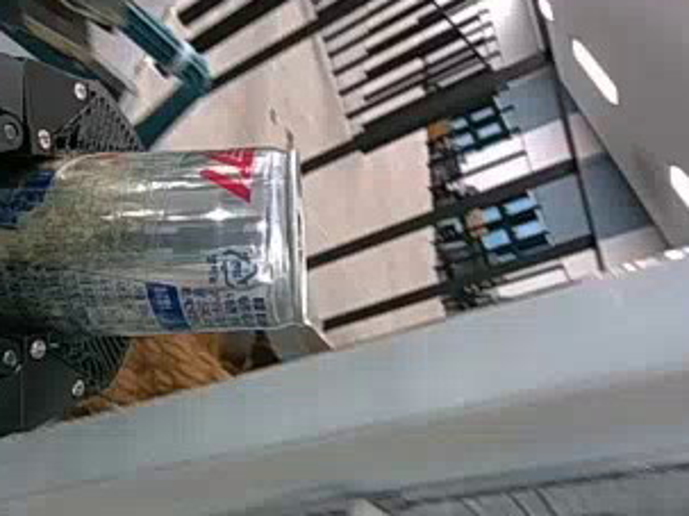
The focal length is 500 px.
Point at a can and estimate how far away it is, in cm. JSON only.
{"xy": [108, 244], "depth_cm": 12.8}
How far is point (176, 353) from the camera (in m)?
1.133
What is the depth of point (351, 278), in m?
1.918
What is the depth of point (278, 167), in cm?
14.0
